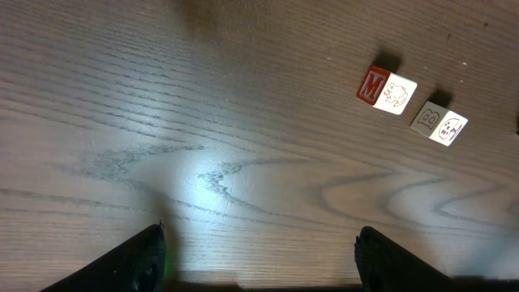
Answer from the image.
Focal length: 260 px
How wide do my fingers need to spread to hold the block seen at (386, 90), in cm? approximately 3.0cm
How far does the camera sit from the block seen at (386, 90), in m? approximately 0.213m
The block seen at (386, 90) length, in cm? approximately 4.1cm
